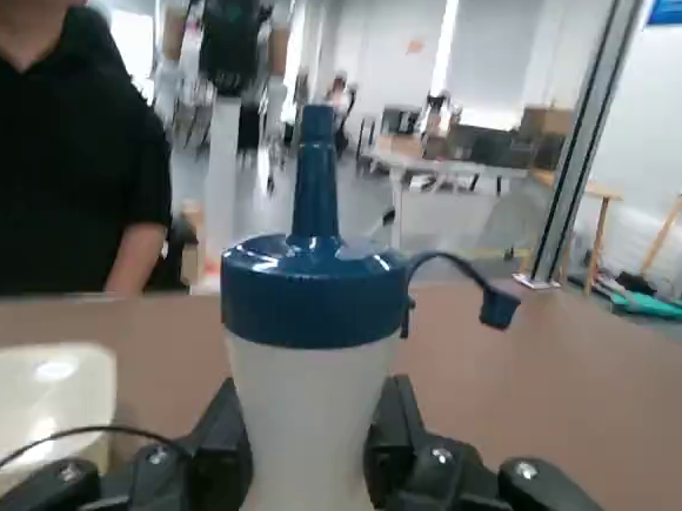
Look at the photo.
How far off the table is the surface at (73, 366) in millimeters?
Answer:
roughly 68 mm
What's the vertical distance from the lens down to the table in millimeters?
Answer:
roughly 280 mm
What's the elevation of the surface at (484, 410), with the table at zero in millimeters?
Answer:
roughly 0 mm
